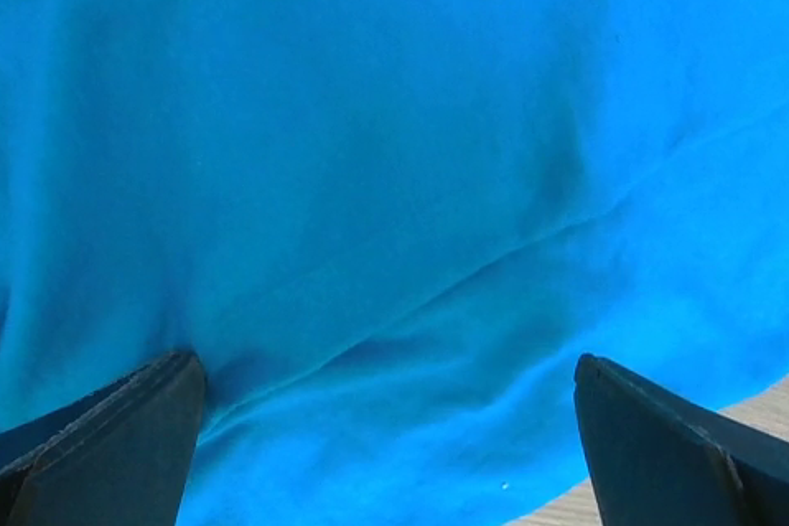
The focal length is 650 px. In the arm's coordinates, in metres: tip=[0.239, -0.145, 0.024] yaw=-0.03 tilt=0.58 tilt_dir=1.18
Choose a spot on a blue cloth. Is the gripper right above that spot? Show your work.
Blue cloth: at (394, 155)
Where the gripper would land: (379, 358)
Offset right in the picture ≈ 0.004 m
Offset up in the picture ≈ 0.048 m
Picture right, in the arm's axes = (cos(yaw), sin(yaw)) = (cos(-0.03), sin(-0.03)) = (1.000, -0.030)
Picture up, in the arm's axes = (-sin(yaw), cos(yaw)) = (0.030, 1.000)
Move = offset right × picture right + offset up × picture up = 0.004 × (1.000, -0.030) + 0.048 × (0.030, 1.000) = (0.005, 0.048) m
Goal = tip + move = (0.239, -0.145) + (0.005, 0.048) = (0.244, -0.097) m
Distance to move = √(0.005² + 0.048²) = 0.048 m
Lined up (within 0.02 m)? 0.048 ≥ 0.02, so no
